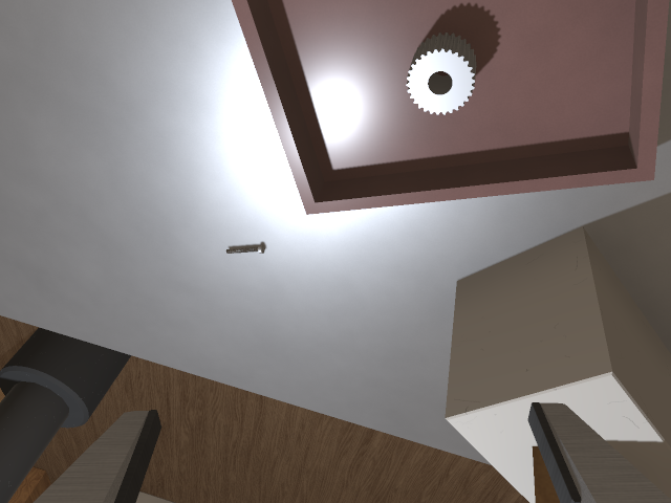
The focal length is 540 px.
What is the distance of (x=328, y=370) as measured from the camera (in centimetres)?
41.0

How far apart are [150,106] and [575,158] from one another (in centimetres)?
22.3

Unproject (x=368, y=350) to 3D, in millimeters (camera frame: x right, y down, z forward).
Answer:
(24, 71, 386)

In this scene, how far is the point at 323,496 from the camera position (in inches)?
71.26

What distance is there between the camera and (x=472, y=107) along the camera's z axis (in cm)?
25.6

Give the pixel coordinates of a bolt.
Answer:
(249, 249)

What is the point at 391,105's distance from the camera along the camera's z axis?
265 mm

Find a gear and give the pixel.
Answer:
[441,86]

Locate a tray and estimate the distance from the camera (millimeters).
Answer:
(518, 118), 255 millimeters

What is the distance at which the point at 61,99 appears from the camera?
31.1cm

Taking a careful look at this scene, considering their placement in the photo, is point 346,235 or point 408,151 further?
point 346,235

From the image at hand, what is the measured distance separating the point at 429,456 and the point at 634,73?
1457mm

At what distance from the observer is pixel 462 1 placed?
9.02 inches

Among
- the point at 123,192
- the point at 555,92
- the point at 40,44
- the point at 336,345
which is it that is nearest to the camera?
the point at 555,92

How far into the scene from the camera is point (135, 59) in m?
0.284

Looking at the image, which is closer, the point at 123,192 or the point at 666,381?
the point at 666,381

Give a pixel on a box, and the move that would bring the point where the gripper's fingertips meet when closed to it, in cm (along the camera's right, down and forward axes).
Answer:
[558, 353], offset (9.4, -0.1, 8.5)

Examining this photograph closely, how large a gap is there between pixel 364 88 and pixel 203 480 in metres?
1.965

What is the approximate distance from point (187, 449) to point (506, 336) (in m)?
1.777

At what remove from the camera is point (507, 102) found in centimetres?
25.1

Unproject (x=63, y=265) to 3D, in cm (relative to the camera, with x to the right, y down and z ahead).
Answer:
(-20.3, 1.1, 40.5)
